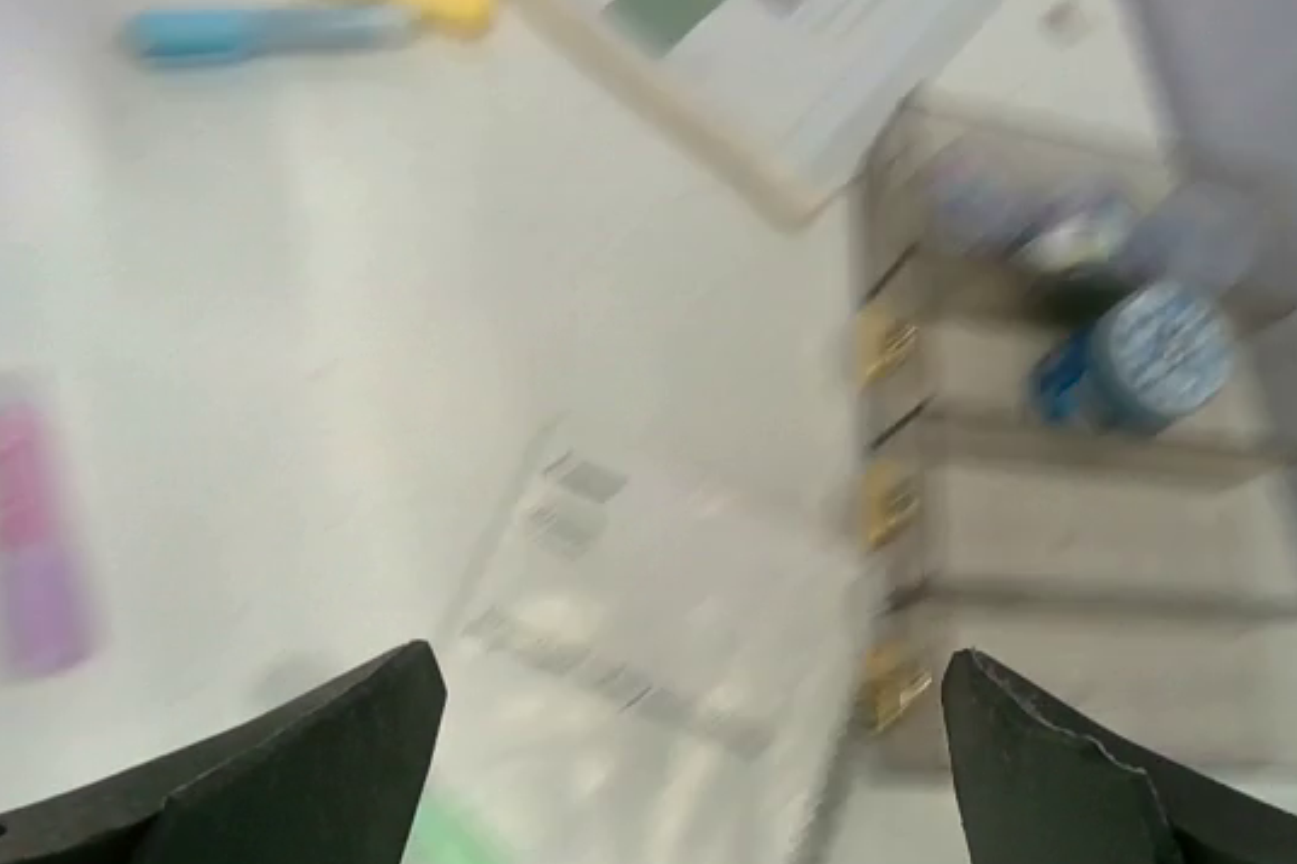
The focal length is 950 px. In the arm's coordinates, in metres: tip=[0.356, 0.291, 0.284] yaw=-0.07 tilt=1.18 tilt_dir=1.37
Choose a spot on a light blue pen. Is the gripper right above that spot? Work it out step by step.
Light blue pen: pixel (248, 32)
Spot straight below the gripper: (522, 764)
Gap right in the image: about -0.143 m
Gap up in the image: about 0.311 m
Image right, in the arm's axes = (cos(yaw), sin(yaw)) = (cos(-0.07), sin(-0.07)) = (0.998, -0.070)
Image up, in the arm's axes = (-sin(yaw), cos(yaw)) = (0.070, 0.998)
Move = gap right * image right + gap up * image up = -0.143 * (0.998, -0.070) + 0.311 * (0.070, 0.998) = (-0.121, 0.320) m
Goal = tip + move = (0.356, 0.291) + (-0.121, 0.320) = (0.235, 0.611) m
Distance to move = sqrt((-0.121)^2 + 0.320^2) = 0.342 m
Lined up (within 0.02 m)? 0.342 >= 0.02, so no
